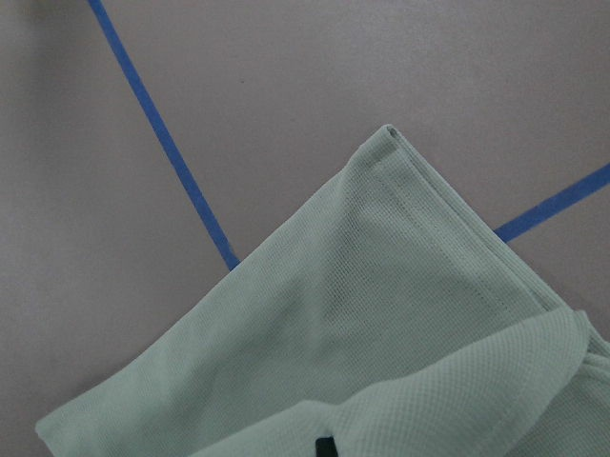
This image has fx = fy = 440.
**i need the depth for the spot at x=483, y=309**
About 26.1 cm

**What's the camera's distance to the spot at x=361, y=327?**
About 28.0 cm

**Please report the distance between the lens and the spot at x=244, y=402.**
About 29.5 cm

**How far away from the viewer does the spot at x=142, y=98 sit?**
About 34.8 cm

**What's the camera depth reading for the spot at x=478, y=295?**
About 26.2 cm

